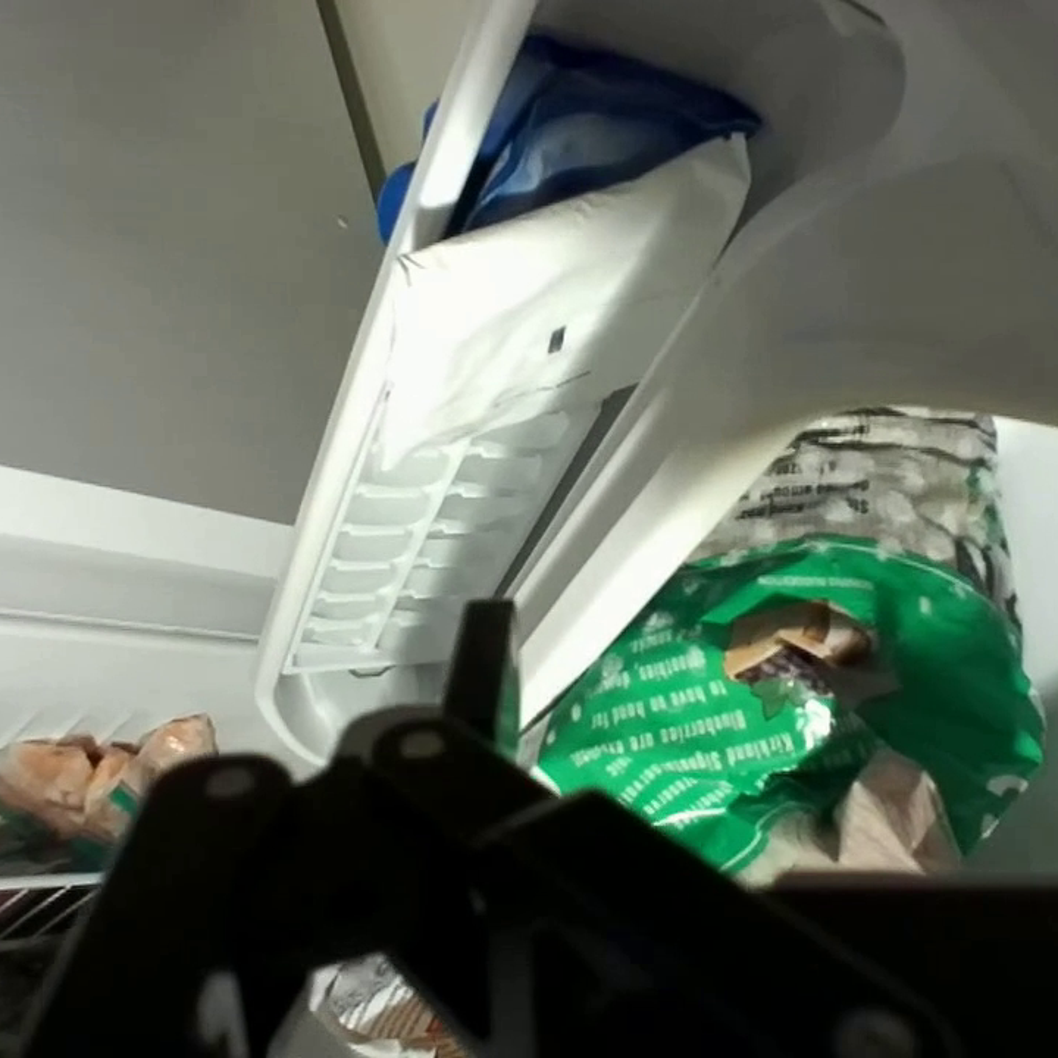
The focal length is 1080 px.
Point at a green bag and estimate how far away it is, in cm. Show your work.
Pixel: (813, 651)
Edges: (773, 543), (795, 811)
Apparent span = √((795 - 773)² + (811 - 543)²) = 269 px
Physical span ≈ 6.7 cm
Depth = focal length · physical span / apparent span = 1080 · 6.7 / 269 = 26.9 cm
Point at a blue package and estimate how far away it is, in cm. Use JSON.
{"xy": [597, 119], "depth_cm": 37.6}
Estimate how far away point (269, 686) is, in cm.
65.1
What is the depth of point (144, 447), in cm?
70.5
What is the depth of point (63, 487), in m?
0.655
